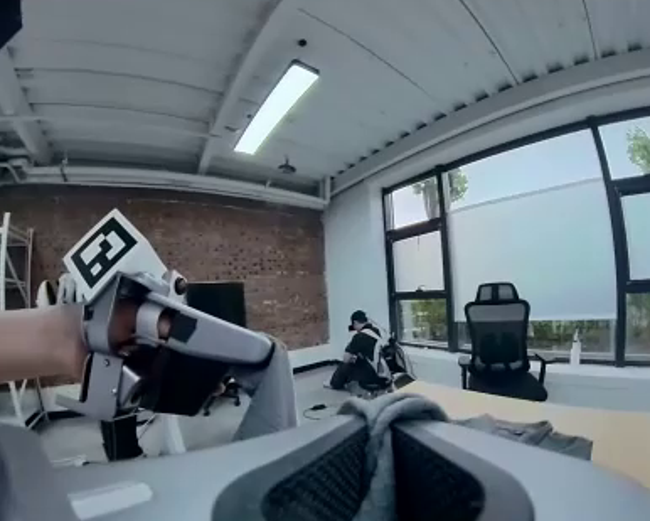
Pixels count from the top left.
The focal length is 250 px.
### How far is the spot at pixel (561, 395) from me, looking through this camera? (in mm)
1260 millimeters

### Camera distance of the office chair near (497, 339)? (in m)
1.538 meters

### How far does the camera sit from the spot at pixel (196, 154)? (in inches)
116.0 inches

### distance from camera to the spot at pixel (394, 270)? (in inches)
127.6 inches

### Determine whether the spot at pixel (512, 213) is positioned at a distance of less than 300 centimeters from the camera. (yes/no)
Yes

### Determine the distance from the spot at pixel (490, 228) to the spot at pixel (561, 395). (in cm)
170.1 centimeters

